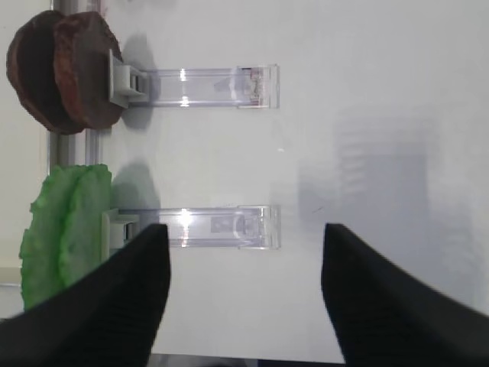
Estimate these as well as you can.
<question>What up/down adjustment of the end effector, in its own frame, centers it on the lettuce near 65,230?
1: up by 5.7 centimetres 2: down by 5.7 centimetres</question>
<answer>2</answer>
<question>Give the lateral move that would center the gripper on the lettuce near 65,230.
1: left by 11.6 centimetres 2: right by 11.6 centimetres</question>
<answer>1</answer>
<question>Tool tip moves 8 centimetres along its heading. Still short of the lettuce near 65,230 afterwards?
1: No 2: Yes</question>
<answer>2</answer>
